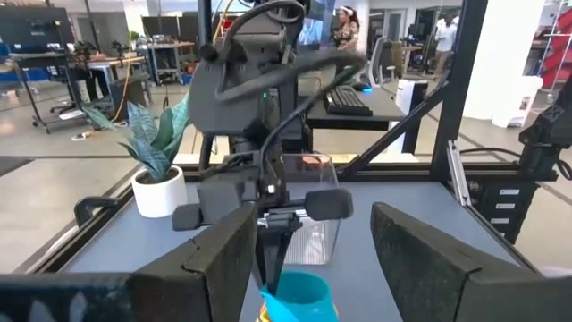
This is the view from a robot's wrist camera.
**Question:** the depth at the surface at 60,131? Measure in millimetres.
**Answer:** 3735 millimetres, roughly.

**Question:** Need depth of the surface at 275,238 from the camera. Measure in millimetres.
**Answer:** I'd estimate 286 millimetres.

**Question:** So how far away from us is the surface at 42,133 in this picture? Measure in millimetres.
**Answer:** Roughly 3667 millimetres from the viewpoint.

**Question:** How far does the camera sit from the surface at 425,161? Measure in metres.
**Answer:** 0.76 metres or so.

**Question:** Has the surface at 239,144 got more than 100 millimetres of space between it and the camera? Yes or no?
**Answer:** Yes.

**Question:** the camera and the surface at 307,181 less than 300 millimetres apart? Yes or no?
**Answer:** No.

